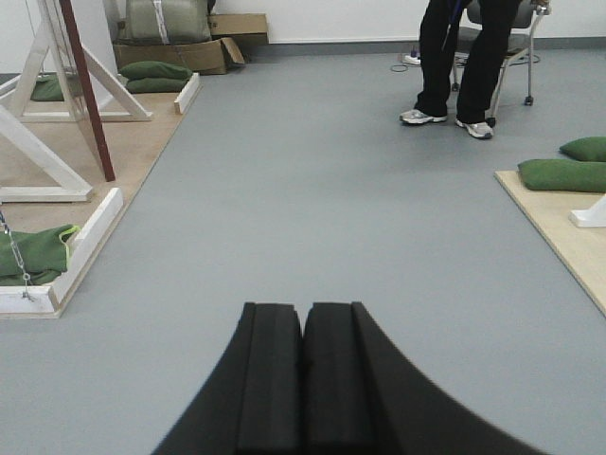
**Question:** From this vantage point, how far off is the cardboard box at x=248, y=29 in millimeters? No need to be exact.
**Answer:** 3726 mm from the camera.

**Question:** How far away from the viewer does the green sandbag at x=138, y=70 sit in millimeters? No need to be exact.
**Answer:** 3171 mm or so.

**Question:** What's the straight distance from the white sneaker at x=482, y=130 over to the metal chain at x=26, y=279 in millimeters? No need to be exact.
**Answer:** Just about 2161 mm.

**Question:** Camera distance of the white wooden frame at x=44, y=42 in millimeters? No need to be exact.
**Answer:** The depth is 2537 mm.

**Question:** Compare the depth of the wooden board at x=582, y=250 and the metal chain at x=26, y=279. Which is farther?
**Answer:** The wooden board is farther.

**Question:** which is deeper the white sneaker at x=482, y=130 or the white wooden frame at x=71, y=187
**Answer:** I think the white sneaker.

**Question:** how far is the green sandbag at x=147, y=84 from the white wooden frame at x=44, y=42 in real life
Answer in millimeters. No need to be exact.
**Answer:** Around 733 mm, point to point.

